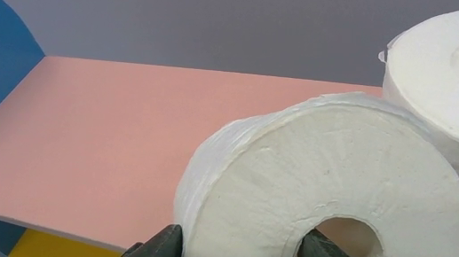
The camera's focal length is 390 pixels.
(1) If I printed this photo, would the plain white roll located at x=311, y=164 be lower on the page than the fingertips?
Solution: no
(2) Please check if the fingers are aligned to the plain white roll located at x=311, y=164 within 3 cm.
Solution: no
